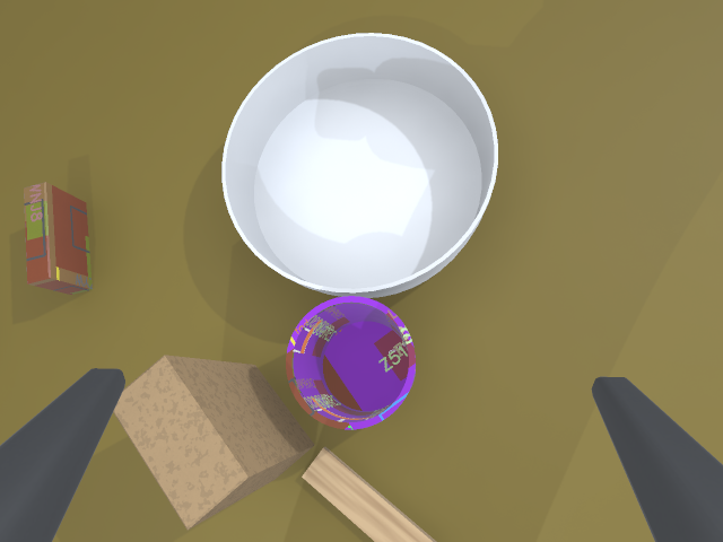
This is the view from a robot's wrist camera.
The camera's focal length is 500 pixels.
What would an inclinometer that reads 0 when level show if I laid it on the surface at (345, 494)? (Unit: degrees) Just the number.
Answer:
0
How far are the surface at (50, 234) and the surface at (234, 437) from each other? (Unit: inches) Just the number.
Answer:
7
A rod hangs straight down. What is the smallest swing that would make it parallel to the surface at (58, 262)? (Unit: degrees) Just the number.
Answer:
0
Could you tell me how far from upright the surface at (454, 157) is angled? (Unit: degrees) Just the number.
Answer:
90
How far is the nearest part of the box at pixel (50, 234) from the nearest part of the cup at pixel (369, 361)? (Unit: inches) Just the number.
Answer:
6
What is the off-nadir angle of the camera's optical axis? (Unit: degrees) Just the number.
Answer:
15
